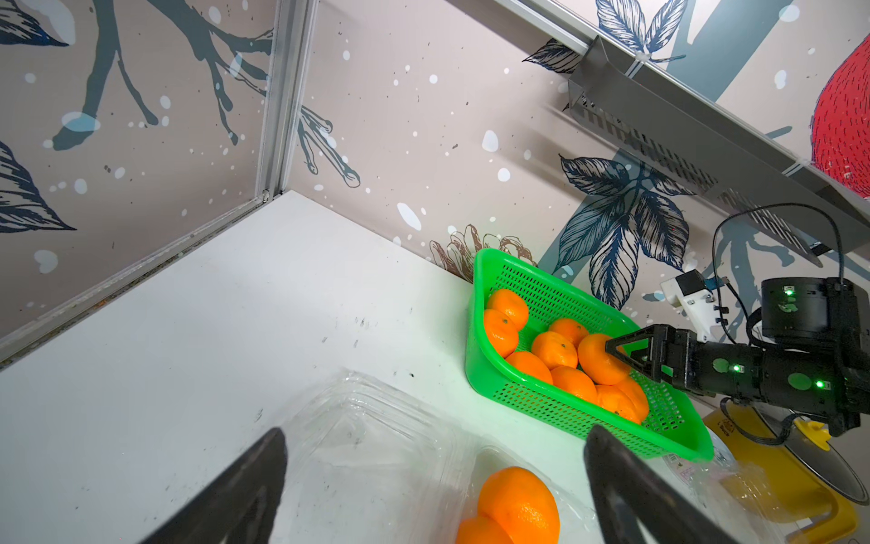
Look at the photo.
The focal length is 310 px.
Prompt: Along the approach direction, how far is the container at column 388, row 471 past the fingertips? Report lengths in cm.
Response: 12.7 centimeters in the pointing direction.

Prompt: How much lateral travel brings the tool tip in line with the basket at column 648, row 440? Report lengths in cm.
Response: 26.8 centimeters right, approximately.

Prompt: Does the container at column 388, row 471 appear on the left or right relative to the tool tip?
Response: Hmm, left.

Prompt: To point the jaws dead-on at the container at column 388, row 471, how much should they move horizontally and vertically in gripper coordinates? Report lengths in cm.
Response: Go 4.6 centimeters left and 22.7 centimeters down.

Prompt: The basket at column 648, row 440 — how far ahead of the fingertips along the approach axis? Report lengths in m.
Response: Still 0.183 meters.

